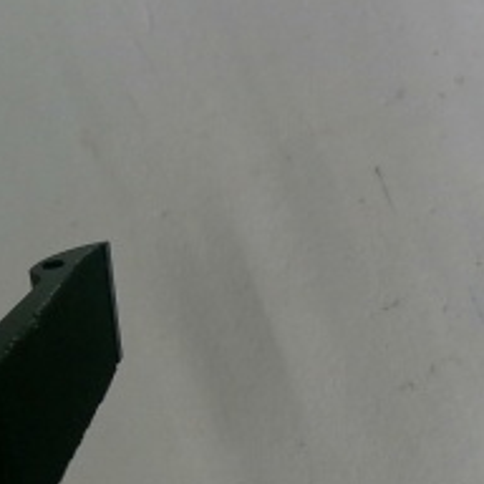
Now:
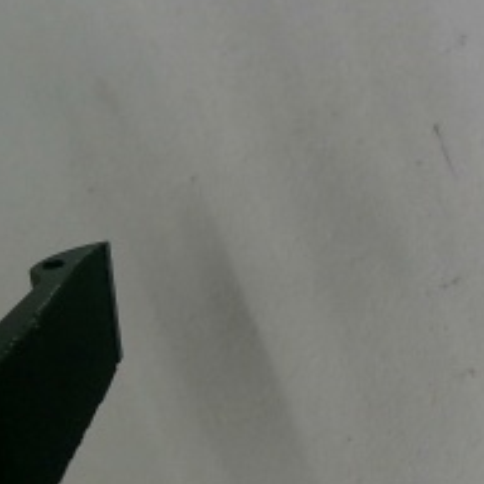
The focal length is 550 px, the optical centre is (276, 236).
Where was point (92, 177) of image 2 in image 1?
[75, 213]
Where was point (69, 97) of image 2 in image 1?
[57, 143]
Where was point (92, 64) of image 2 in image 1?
[77, 115]
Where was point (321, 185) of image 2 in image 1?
[276, 219]
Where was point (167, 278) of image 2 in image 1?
[141, 301]
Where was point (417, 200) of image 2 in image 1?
[361, 232]
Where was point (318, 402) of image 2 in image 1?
[274, 410]
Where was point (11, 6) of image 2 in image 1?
[8, 66]
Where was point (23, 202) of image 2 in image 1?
[15, 235]
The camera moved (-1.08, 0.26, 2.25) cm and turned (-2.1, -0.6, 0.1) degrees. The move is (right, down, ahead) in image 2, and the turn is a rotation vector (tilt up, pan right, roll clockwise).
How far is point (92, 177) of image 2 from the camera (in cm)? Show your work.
Match in image 1: (75, 213)
Lens distortion: small
With the camera's turn undone = (75, 213) rotated by (2.1, 0.6, -0.1) degrees = (81, 193)
Disparity in y = 193 - 177 = 16 px
Pixels from centre = 193 - 236 = -43 px
Depth = (focal length × move down - pixels from centre × move ahead) / disparity = (550 × 0.26 - (-43) × 2.25) / 16 = (143 - (-96.75)) / 16 = 239.75 / 16 = 15.0 cm
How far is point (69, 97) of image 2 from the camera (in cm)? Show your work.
Match in image 1: (57, 143)
Lens distortion: small
With the camera's turn undone = (57, 143) rotated by (2.1, 0.6, -0.1) degrees = (62, 123)
Disparity in y = 123 - 97 = 26 px
Pixels from centre = 123 - 236 = -113 px
Depth = (focal length × move down - pixels from centre × move ahead) / disparity = (550 × 0.26 - (-113) × 2.25) / 26 = (143 - (-254.25)) / 26 = 397.25 / 26 = 15.3 cm
